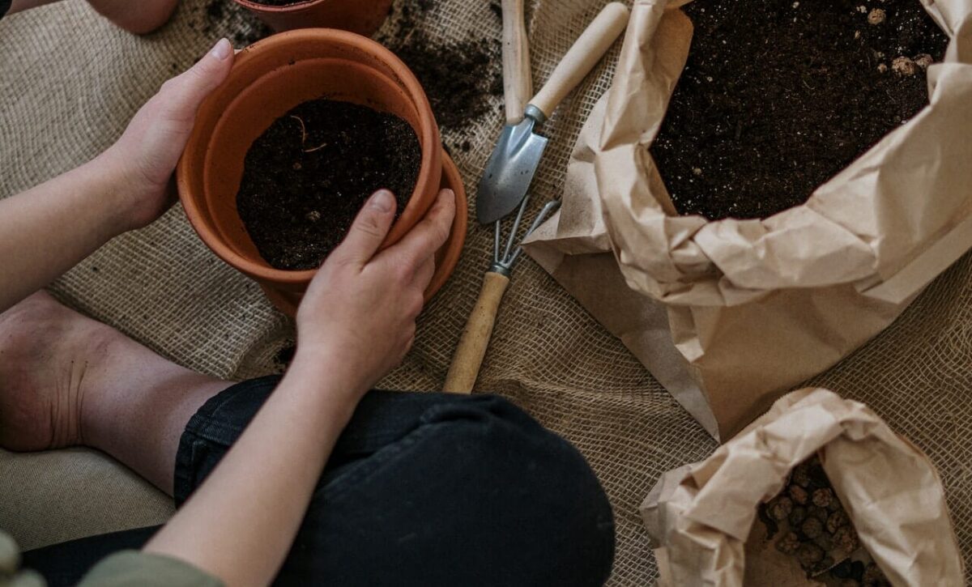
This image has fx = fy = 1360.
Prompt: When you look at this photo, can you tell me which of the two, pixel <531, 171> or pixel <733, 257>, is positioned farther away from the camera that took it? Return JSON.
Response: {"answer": "pixel <531, 171>"}

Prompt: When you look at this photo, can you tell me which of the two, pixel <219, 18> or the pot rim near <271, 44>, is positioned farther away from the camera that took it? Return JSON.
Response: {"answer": "pixel <219, 18>"}

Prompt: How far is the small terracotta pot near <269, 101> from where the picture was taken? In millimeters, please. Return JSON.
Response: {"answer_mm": 1070}

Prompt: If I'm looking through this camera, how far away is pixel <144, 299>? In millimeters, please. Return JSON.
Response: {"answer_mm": 1174}

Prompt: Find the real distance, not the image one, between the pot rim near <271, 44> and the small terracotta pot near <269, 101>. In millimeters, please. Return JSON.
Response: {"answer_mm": 56}

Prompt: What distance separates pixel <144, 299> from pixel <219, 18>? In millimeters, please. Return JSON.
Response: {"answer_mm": 256}

